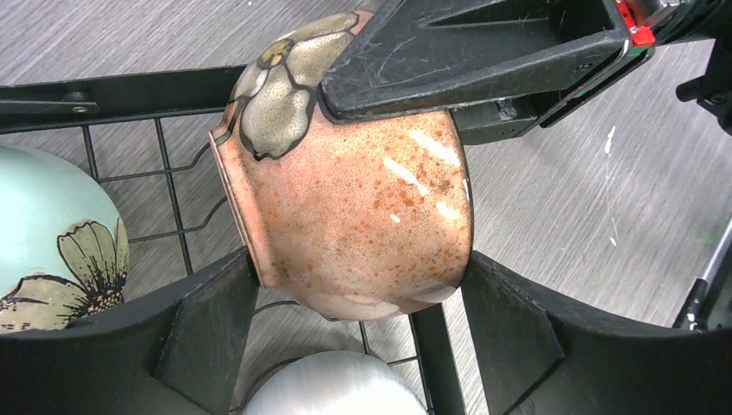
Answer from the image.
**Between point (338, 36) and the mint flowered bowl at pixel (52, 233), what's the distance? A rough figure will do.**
~15cm

